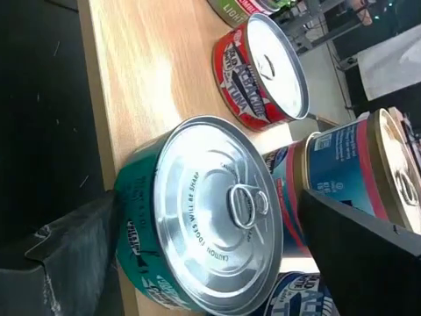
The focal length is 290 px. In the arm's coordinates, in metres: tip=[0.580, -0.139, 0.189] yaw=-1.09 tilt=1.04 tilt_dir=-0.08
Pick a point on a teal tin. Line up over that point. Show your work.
Teal tin: pixel (200, 218)
Spot straight below the gripper: (201, 209)
Error right in the image ≈ -0.001 m
Error up in the image ≈ -0.004 m
Image right, in the arm's axes = (cos(yaw), sin(yaw)) = (cos(-1.09), sin(-1.09)) = (0.462, -0.887)
Image up, in the arm's axes = (-sin(yaw), cos(yaw)) = (0.887, 0.462)
Move = error right * image right + error up * image up = -0.001 * (0.462, -0.887) + (-0.004) * (0.887, 0.462) = (-0.004, -0.001) m
Goal = tip + move = (0.580, -0.139) + (-0.004, -0.001) = (0.576, -0.140) m
Distance to move = sqrt((-0.004)^2 + (-0.001)^2) = 0.004 m
Lined up before moving (within 0.02 m)? 0.004 < 0.02, so yes
